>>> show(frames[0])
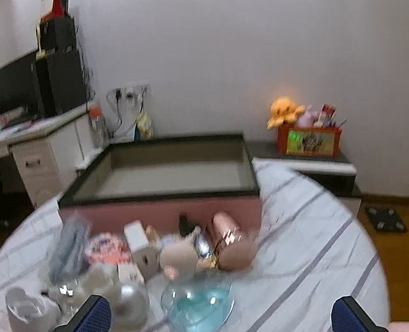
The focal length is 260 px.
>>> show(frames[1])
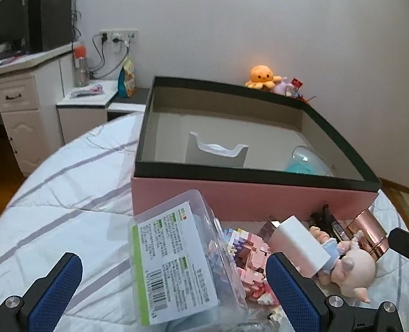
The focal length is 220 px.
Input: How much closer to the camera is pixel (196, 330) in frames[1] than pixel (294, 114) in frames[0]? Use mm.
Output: 1187mm.
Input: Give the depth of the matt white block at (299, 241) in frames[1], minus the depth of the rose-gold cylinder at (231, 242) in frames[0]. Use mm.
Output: -105mm.
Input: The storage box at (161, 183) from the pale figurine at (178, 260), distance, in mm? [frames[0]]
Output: 232mm.
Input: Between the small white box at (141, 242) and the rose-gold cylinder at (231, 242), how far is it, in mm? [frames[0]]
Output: 97mm.
